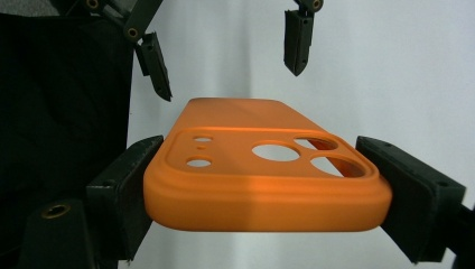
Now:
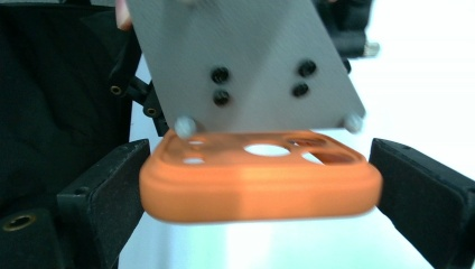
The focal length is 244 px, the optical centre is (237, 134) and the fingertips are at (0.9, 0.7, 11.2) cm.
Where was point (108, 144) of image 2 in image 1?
[105, 139]
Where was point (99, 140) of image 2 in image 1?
[96, 136]
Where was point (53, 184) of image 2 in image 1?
[50, 178]
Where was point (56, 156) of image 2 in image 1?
[54, 150]
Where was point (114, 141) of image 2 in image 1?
[111, 137]
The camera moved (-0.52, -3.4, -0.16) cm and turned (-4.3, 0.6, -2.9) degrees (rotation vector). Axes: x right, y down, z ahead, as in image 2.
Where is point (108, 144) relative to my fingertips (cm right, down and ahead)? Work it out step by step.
In image 1: (105, 139)
Lens distortion: small
Corrected for the turn = (105, 139) rotated by (4.3, -0.6, 2.9) degrees = (102, 114)
Parallax in y = 114 - 144 = -30 px
Pixels from centre = 114 - 134 = -20 px
Depth = (focal length * move down - pixels from centre * move ahead) / parallax = (244 * (-3.4) - (-20) * (-0.16)) / (-30) = (-829.6 - 3.2) / (-30) = -832.8 / (-30) = 27.8 cm
Right of the camera = (x - centre x) * depth / focal length = (108 - 237) * 27.8 / 244 = -14.7 cm
Down from the camera = (y - centre y) * depth / focal length = (144 - 134) * 27.8 / 244 = 1.1 cm
Offset = (right, down, depth) - fingertips = (-14.7, 1.1, 27.8) - (0.9, 0.7, 11.2) = (-15.6, 0.4, 16.6) cm
Between the fingers? no
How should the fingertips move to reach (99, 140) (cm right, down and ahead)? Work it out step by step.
In image 1: (96, 136)
Lens distortion: small
Corrected for the turn = (96, 136) rotated by (4.3, -0.6, 2.9) degrees = (93, 110)
Parallax in y = 110 - 140 = -30 px
Pixels from centre = 110 - 134 = -24 px
Depth = (focal length * move down - pixels from centre * move ahead) / parallax = (244 * (-3.4) - (-24) * (-0.16)) / (-30) = (-829.6 - 3.84) / (-30) = -833.44 / (-30) = 27.8 cm
Right of the camera = (x - centre x) * depth / focal length = (99 - 237) * 27.8 / 244 = -15.7 cm
Down from the camera = (y - centre y) * depth / focal length = (140 - 134) * 27.8 / 244 = 0.7 cm
Offset = (right, down, depth) - fingertips = (-15.7, 0.7, 27.8) - (0.9, 0.7, 11.2) = (-16.6, 0.0, 16.6) cm
Between the fingers? no
